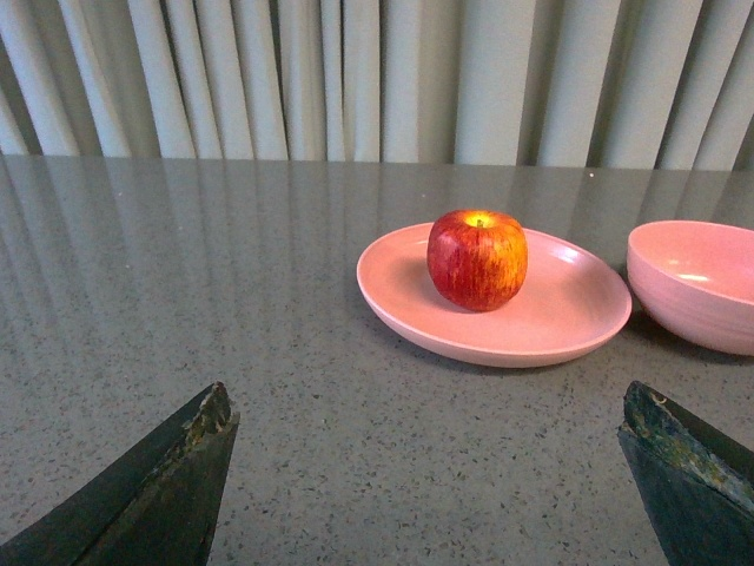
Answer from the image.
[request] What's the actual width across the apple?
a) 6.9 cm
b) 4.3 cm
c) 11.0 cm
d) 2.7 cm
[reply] a)
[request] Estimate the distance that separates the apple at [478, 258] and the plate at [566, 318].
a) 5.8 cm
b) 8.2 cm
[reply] b)
